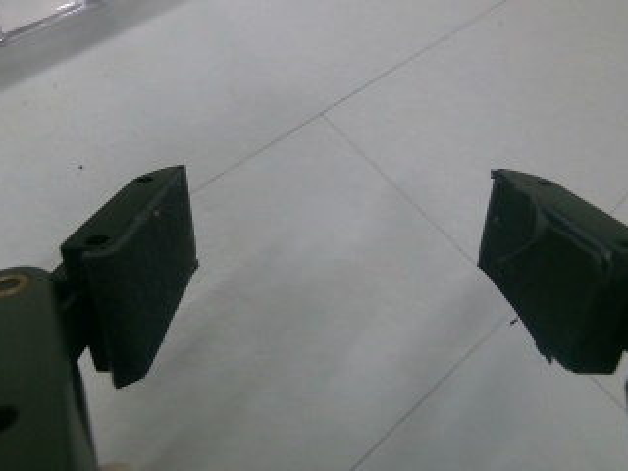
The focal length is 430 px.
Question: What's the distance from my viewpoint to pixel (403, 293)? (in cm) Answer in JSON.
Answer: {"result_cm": 12.8}

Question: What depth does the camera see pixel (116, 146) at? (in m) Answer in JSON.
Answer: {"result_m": 0.146}

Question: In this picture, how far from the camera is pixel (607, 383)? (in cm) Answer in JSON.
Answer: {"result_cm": 12.0}

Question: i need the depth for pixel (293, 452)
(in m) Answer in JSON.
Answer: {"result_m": 0.108}

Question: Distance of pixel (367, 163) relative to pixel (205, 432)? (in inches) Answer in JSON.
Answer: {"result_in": 3.8}

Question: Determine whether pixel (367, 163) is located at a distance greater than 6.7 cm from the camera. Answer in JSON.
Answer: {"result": true}

